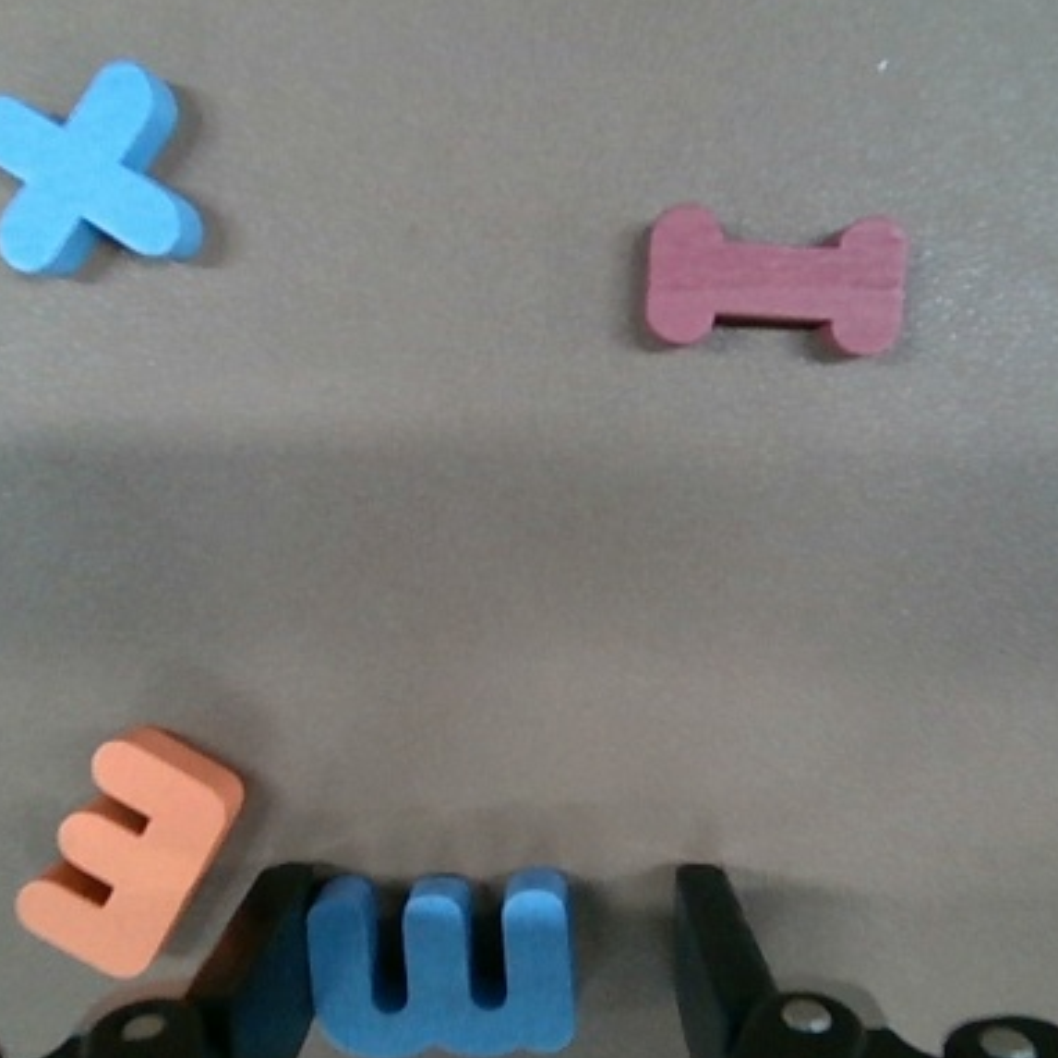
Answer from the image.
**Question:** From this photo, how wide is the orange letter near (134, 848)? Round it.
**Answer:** 2 cm, roughly.

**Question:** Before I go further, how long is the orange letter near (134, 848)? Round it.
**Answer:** 3 cm, roughly.

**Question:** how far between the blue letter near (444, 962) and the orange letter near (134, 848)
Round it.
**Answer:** Approximately 5 cm.

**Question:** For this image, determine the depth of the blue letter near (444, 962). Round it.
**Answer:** I'd estimate 14 cm.

